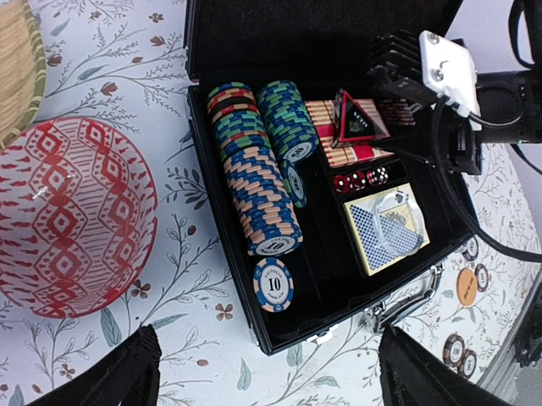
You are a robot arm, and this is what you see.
Do you have the blue card deck in sight?
Answer: Yes.
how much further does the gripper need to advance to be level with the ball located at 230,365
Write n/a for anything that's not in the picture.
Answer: n/a
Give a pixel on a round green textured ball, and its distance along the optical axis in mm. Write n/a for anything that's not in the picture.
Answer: n/a
